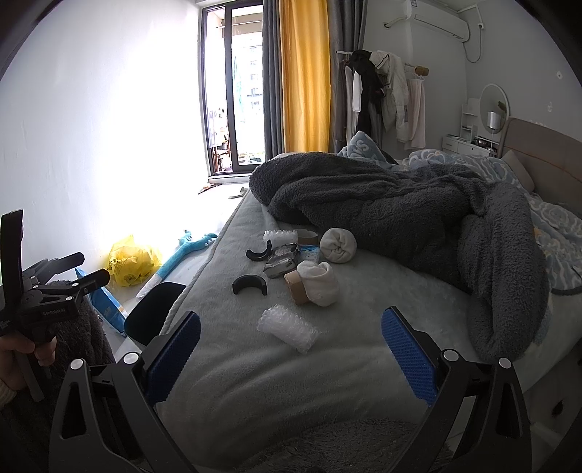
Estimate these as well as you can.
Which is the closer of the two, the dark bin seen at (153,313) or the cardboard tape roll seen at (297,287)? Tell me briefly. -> The nearer one is the cardboard tape roll.
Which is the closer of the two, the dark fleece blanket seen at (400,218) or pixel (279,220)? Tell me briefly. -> The nearer one is the dark fleece blanket seen at (400,218).
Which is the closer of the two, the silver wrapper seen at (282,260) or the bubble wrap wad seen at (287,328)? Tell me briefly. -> The nearer one is the bubble wrap wad.
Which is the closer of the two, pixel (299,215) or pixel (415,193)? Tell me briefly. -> The nearer one is pixel (415,193).
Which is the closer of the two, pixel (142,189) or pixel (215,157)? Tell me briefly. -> The nearer one is pixel (142,189).
